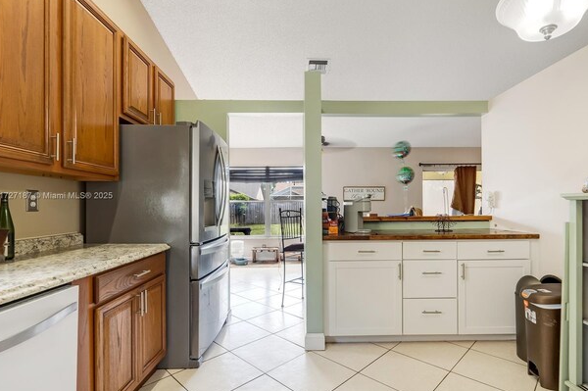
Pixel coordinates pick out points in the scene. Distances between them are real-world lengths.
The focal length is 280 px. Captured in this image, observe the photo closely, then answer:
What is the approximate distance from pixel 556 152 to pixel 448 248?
118cm

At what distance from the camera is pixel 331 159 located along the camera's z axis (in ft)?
20.3

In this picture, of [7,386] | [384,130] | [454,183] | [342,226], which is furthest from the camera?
[454,183]

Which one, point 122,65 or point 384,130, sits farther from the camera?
point 384,130

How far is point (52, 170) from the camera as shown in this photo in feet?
4.60

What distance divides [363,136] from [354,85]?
7.92ft

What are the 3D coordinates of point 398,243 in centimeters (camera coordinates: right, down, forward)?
(86, 39, 231)

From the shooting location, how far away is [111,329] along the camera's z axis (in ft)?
4.68

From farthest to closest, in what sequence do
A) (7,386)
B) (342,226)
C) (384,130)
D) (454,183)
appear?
(454,183), (384,130), (342,226), (7,386)

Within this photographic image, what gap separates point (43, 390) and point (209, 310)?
123 cm

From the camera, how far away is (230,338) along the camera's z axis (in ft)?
8.12

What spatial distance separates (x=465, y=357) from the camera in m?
2.10

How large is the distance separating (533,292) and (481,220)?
4.06 ft

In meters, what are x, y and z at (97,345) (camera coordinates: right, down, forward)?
(-0.90, 0.69, 1.33)

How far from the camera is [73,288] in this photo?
1168 mm

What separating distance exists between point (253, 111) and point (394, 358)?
102 inches

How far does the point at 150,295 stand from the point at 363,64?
2.49 meters

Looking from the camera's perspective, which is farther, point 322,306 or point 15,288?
point 322,306

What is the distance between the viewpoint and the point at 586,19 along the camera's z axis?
1826 mm

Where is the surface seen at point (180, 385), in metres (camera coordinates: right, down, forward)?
(-0.71, 1.21, 1.82)

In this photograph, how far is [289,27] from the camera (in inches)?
83.6

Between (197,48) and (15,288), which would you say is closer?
(15,288)

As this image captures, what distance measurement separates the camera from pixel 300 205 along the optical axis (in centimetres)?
635
